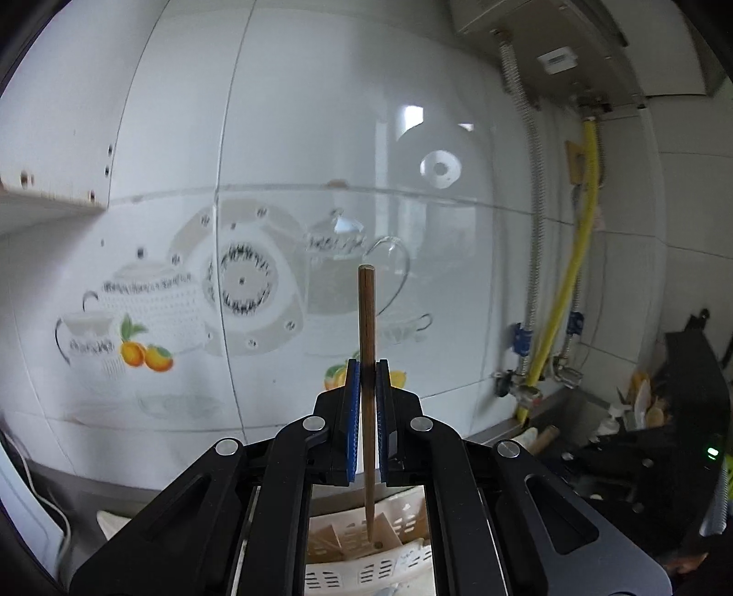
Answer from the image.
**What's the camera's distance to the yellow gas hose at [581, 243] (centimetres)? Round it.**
31 centimeters

